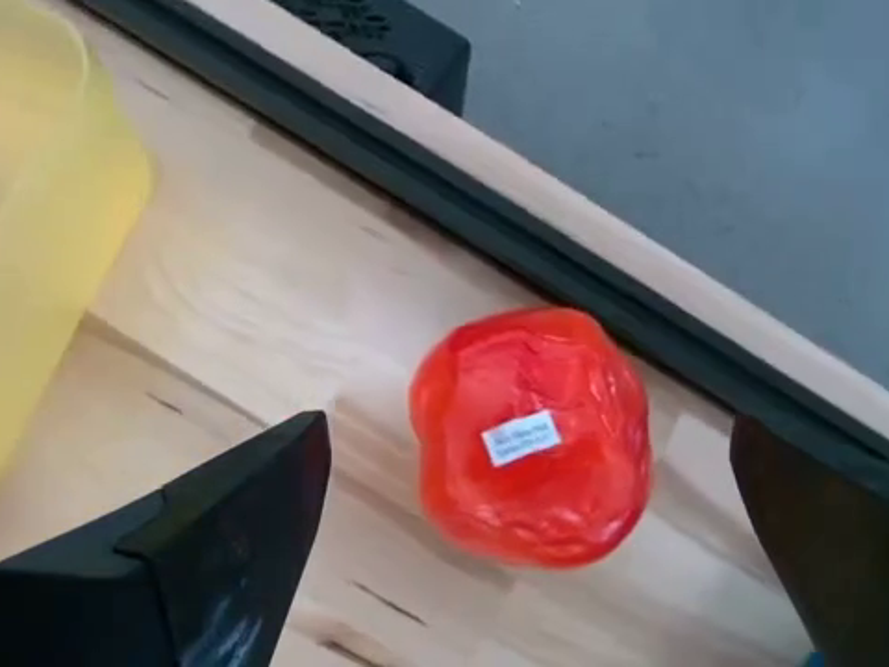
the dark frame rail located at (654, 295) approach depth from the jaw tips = 12cm
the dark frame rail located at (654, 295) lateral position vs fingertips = 5cm to the right
